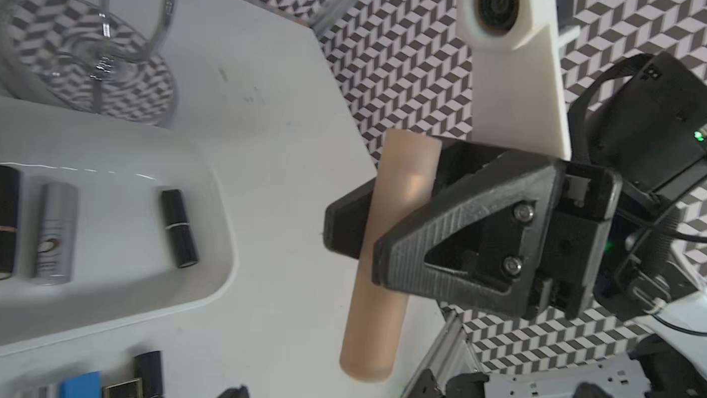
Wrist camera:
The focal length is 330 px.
<question>Along the approach direction, how far must the gripper still advance to reach the long peach lipstick @ x=371, y=322?</question>
<answer>Along the gripper's pointing direction, the long peach lipstick @ x=371, y=322 lies ahead of the fingertips by 26 mm.</answer>
<question>How far laterally do the gripper fingers have to travel to be aligned with the long peach lipstick @ x=371, y=322?</question>
<answer>The left/right gap between the gripper fingers and the long peach lipstick @ x=371, y=322 measures 8 mm to the left.</answer>
